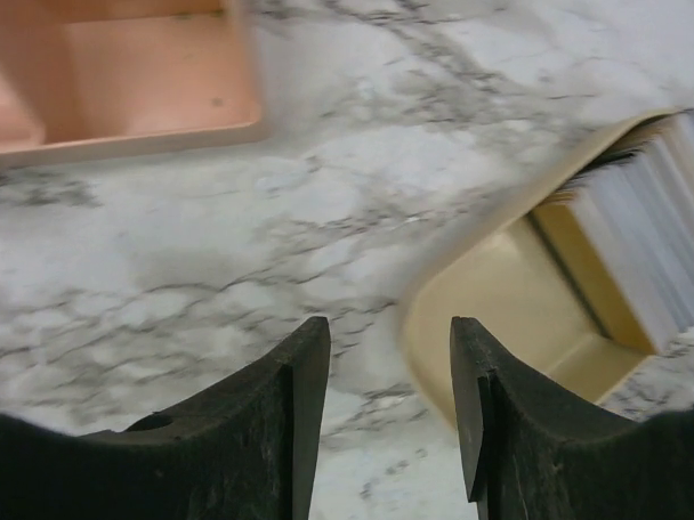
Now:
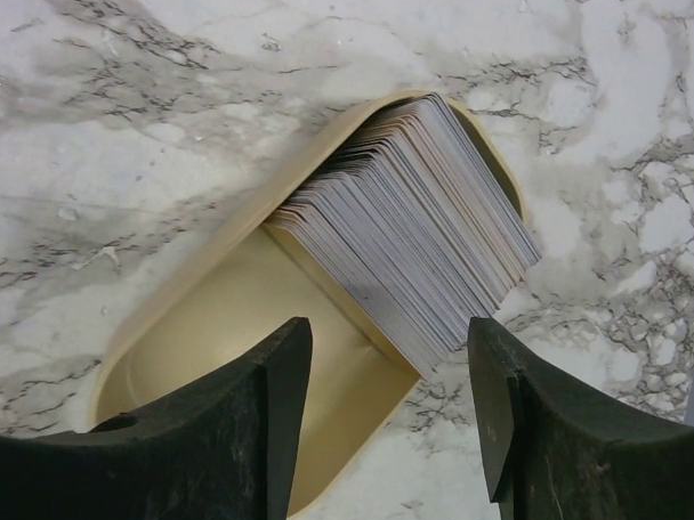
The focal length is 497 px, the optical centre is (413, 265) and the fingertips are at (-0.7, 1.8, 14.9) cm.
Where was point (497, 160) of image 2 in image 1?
out of view
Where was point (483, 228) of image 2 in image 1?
out of view
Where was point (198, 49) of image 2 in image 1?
[494, 79]
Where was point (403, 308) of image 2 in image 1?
[651, 284]
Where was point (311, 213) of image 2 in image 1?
[584, 194]
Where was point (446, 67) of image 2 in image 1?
[685, 100]
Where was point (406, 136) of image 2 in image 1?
[666, 141]
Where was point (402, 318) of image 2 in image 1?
[648, 293]
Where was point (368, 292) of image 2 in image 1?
[623, 266]
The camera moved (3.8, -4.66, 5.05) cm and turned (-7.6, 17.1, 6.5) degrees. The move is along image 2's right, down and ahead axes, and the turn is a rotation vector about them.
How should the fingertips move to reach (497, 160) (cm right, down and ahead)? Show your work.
Same point in image 1: out of view, so can't triangulate
Estimated depth: about 21.5 cm
Right of the camera = (x - centre x) * depth / focal length = (497 - 413) * 21.5 / 497 = 3.6 cm
Down from the camera = (y - centre y) * depth / focal length = (160 - 265) * 21.5 / 497 = -4.5 cm
Offset = (right, down, depth) - fingertips = (3.6, -4.5, 21.5) - (-0.7, 1.8, 14.9) = (4.3, -6.3, 6.6) cm
Between the fingers? no
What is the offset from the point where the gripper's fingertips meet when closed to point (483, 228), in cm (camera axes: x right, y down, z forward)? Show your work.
Same point in image 1: out of view, so can't triangulate
Estimated depth: about 20.0 cm
Right of the camera = (x - centre x) * depth / focal length = (483 - 413) * 20.0 / 497 = 2.8 cm
Down from the camera = (y - centre y) * depth / focal length = (228 - 265) * 20.0 / 497 = -1.5 cm
Offset = (right, down, depth) - fingertips = (2.8, -1.5, 20.0) - (-0.7, 1.8, 14.9) = (3.5, -3.3, 5.1) cm
Between the fingers? no
